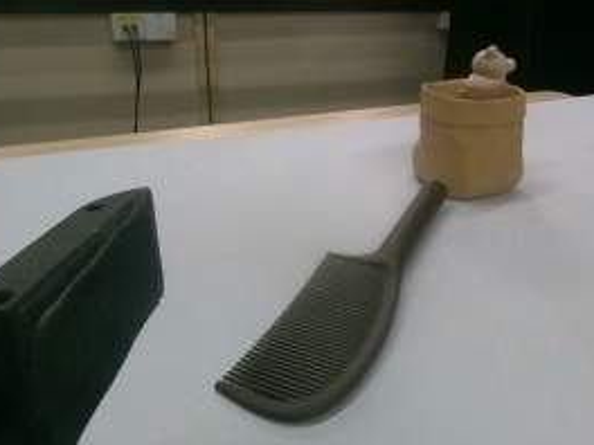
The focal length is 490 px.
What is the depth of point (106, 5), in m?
1.284
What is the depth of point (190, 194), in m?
0.355
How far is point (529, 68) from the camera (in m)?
1.441
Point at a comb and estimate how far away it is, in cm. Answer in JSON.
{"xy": [338, 320], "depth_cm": 22.8}
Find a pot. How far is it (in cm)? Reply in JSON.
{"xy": [471, 138], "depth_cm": 34.2}
